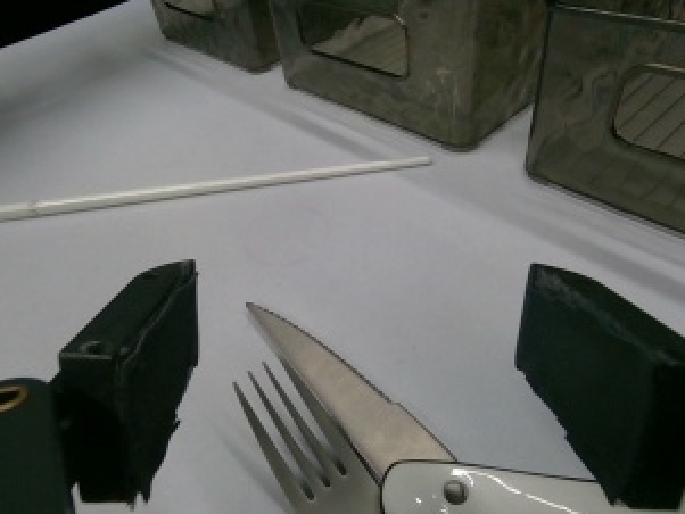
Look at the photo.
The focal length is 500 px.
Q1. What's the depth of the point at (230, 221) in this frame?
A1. It's 23.8 centimeters away.

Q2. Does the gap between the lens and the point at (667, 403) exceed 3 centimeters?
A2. Yes

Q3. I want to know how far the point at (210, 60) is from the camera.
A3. About 38.5 centimeters.

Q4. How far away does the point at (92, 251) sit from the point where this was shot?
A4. It's 23.6 centimeters away.

